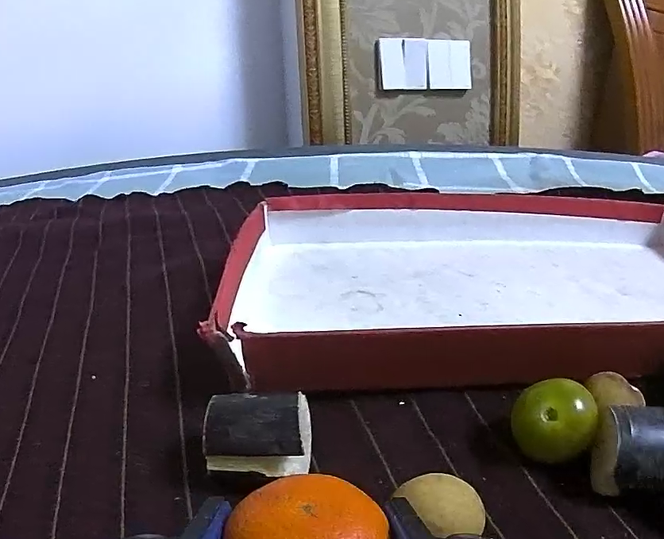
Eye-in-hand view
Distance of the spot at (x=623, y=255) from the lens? 40.2cm
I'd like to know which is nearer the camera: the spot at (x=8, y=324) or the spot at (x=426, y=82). the spot at (x=8, y=324)
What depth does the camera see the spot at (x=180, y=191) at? 56.2cm
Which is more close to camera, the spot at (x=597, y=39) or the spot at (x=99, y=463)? the spot at (x=99, y=463)
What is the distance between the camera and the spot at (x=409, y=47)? 95.6cm
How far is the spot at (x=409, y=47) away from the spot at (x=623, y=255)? 66.7cm
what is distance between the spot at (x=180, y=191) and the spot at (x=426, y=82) 58.1cm
